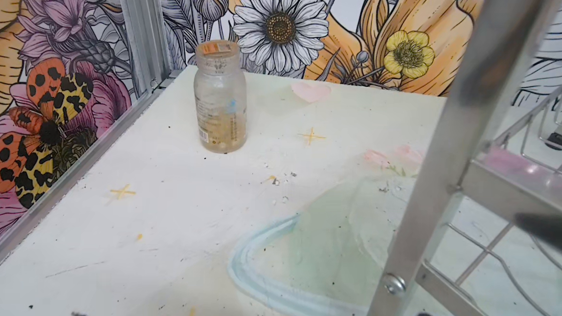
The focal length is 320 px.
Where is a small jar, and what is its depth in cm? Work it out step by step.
Pixel: (218, 79)
Opposite edges: (195, 96), (246, 96)
Size in pixels = 246 - 195 = 51 px
Real size: about 4.4 cm
Depth = focal length * real size / size in pixels = 320 * 4.4 / 51 = 27.6 cm
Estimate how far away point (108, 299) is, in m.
0.21
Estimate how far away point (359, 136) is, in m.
0.34
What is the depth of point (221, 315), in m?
0.20
